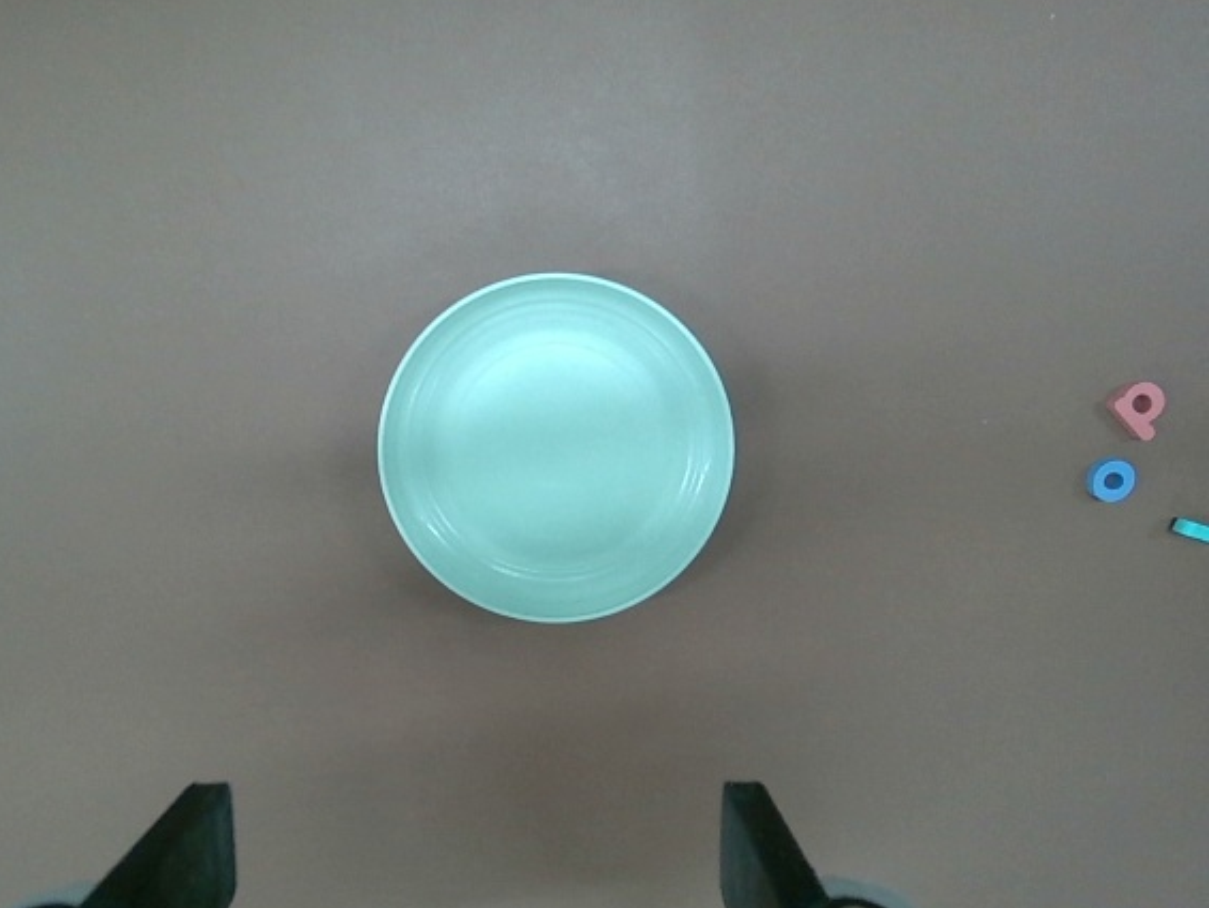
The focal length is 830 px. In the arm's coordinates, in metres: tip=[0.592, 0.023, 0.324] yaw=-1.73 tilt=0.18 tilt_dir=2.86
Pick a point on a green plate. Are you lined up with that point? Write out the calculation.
Green plate: at (556, 430)
Spot straight below the gripper: (526, 444)
Gap right in the image ≈ 0.018 m
Gap up in the image ≈ 0.008 m
Image right, in the arm's axes = (cos(yaw), sin(yaw)) = (cos(-1.73), sin(-1.73)) = (-0.159, -0.987)
Image up, in the arm's axes = (-sin(yaw), cos(yaw)) = (0.987, -0.159)
Move = gap right × image right + gap up × image up = 0.018 × (-0.159, -0.987) + 0.008 × (0.987, -0.159) = (0.005, -0.019) m
Goal = tip + move = (0.592, 0.023) + (0.005, -0.019) = (0.597, 0.004) m
Distance to move = √(0.005² + (-0.019)²) = 0.01965 m
Lined up (within 0.02 m)? 0.01965 < 0.02, so yes
